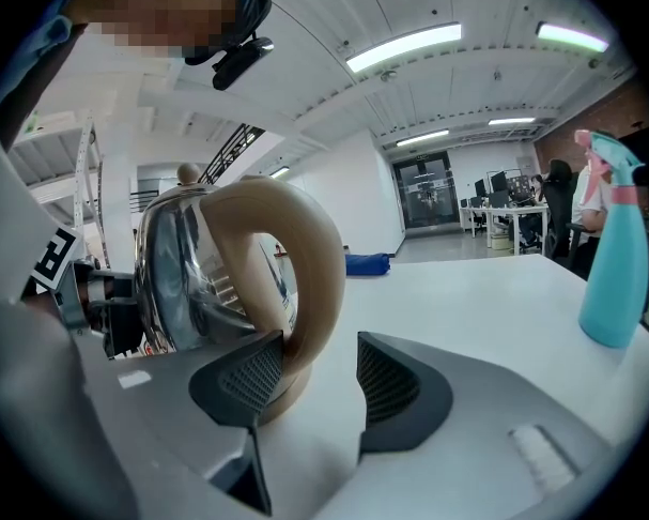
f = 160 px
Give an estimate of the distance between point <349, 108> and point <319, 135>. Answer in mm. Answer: 889 millimetres
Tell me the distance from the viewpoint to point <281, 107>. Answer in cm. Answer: 184.2 centimetres
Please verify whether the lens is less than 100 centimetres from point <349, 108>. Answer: no
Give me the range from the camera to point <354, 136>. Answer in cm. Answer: 295.1 centimetres
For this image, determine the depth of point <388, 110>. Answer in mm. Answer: 2252 millimetres
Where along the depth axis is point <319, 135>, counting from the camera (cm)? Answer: 285.3 centimetres
